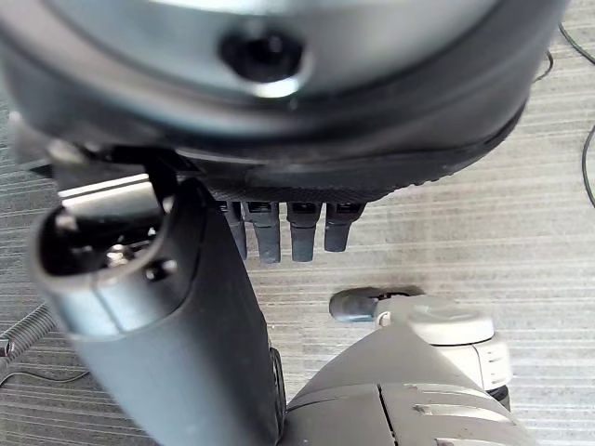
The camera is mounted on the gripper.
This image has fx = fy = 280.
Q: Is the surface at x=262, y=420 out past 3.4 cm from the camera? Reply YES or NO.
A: YES.
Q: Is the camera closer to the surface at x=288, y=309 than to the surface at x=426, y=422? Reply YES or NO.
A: NO.
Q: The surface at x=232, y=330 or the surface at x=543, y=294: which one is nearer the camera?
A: The surface at x=232, y=330.
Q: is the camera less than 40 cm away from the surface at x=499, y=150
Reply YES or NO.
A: NO.
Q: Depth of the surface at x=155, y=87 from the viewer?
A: 4.8 cm.
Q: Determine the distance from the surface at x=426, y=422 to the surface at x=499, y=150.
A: 63.2 cm.
